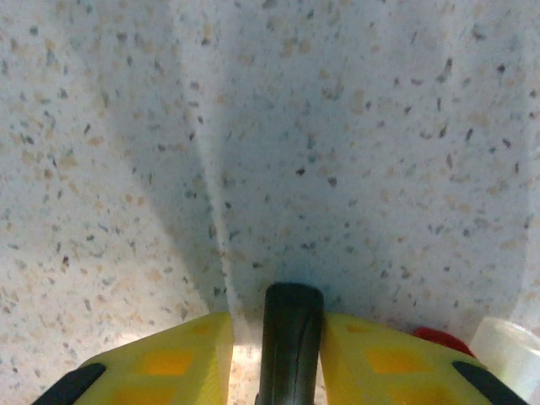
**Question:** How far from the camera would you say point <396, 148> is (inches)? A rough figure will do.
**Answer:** Roughly 3 in.

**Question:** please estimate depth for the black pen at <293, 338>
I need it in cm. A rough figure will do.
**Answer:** Roughly 8 cm.

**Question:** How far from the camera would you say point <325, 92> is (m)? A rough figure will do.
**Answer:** Roughly 0.08 m.

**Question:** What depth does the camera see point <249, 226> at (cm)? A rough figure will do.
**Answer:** Roughly 9 cm.

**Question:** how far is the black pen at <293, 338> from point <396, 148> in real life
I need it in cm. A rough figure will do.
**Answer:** Roughly 5 cm.

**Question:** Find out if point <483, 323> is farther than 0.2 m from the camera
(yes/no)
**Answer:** No.

